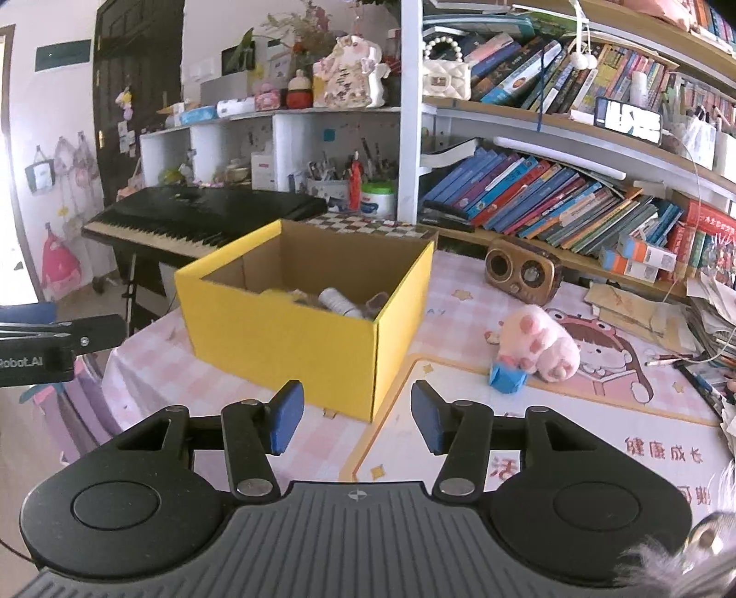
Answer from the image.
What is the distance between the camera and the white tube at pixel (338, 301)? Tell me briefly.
Its depth is about 0.458 meters.
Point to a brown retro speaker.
(522, 272)
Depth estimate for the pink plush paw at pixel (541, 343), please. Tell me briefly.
About 0.344 meters from the camera.
